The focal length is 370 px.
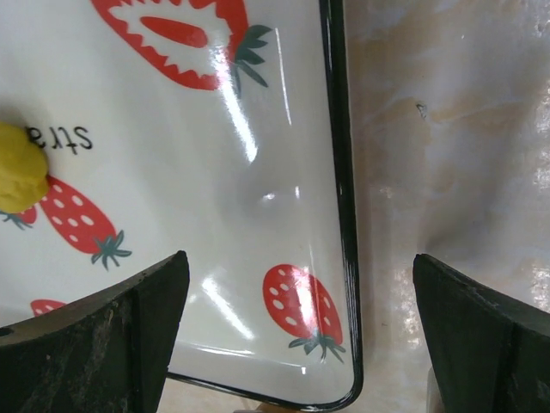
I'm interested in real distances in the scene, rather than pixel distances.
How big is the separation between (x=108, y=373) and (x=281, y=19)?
11.1cm

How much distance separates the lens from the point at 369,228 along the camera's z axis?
14.9 cm

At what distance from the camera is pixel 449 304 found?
0.106 metres

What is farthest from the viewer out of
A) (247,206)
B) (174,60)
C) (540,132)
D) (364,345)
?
(364,345)

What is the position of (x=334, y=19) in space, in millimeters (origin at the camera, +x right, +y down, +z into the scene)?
(18, -55, 108)

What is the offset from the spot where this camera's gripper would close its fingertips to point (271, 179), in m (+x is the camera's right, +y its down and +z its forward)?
(-0.011, -0.032, 0.002)

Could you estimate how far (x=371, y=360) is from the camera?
0.632ft

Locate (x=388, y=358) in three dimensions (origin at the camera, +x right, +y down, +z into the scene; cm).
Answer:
(5.9, 7.9, 18.7)

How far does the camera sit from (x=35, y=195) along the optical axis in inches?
7.52

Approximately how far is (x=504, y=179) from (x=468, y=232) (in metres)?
0.025

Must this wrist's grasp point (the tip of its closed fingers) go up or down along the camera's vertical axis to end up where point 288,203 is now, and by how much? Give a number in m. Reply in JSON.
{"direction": "up", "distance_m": 0.023}

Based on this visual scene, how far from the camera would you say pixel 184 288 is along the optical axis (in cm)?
14.6

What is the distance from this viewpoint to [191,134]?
0.502 ft

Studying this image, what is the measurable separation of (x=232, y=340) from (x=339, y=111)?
156mm

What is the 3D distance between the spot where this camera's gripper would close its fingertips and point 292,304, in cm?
4.7

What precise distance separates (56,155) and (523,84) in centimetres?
19.9

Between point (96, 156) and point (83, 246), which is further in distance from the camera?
point (83, 246)

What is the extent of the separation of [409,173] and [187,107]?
0.087 m

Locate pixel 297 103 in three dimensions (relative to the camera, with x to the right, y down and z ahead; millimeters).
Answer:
(8, -36, 130)

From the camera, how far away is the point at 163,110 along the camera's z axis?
152mm

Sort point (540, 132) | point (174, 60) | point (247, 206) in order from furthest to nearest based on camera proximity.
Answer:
point (247, 206)
point (174, 60)
point (540, 132)

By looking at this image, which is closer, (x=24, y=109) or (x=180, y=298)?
(x=180, y=298)

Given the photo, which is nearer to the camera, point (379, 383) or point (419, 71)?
point (419, 71)

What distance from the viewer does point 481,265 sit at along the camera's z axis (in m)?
0.139

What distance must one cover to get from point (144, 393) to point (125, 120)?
0.348ft

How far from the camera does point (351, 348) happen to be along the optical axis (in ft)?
0.588

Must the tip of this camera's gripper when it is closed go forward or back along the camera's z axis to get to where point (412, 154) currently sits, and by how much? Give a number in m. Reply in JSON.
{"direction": "back", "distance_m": 0.022}
